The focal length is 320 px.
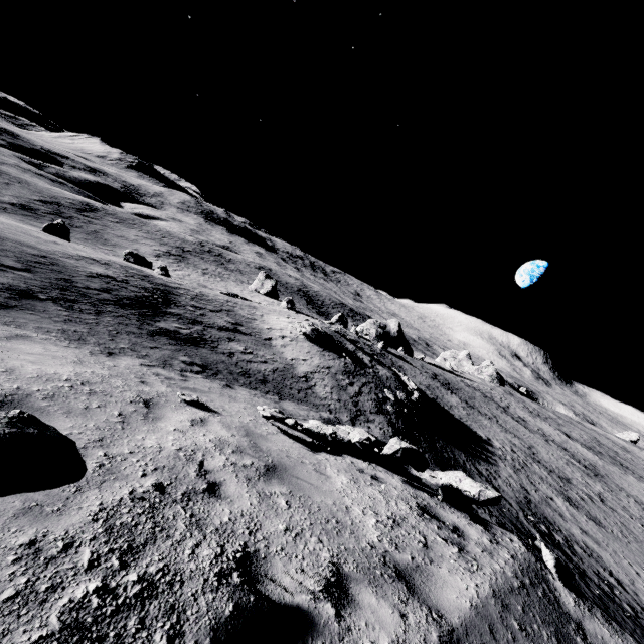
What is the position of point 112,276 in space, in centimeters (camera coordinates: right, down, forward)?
(-1201, -262, 1844)

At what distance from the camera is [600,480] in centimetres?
4031

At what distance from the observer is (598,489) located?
1405 inches

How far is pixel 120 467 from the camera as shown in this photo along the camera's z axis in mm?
4234

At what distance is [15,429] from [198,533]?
2.10 m

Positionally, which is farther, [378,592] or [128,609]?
[378,592]

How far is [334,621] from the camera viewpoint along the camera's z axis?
10.2ft

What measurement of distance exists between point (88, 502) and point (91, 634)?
58.4 inches

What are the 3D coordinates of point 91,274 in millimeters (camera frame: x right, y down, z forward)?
(-11990, -2482, 16719)

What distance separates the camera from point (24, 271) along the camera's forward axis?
1285cm

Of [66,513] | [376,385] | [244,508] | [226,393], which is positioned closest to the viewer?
[66,513]

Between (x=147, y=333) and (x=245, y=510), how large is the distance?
10915 millimetres

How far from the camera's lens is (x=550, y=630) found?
171 inches

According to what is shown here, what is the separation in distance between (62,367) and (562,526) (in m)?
29.4

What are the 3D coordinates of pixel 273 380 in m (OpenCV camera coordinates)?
(-2.49, 3.01, 16.45)

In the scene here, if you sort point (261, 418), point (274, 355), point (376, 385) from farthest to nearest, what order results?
point (376, 385) → point (274, 355) → point (261, 418)

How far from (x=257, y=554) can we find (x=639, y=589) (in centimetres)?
2728

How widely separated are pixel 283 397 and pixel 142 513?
1175cm

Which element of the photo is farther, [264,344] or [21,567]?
[264,344]

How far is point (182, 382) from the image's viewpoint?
9.28 m

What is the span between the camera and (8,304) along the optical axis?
30.6ft

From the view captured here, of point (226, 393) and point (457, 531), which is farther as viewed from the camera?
point (226, 393)

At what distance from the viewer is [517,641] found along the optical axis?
12.8 ft
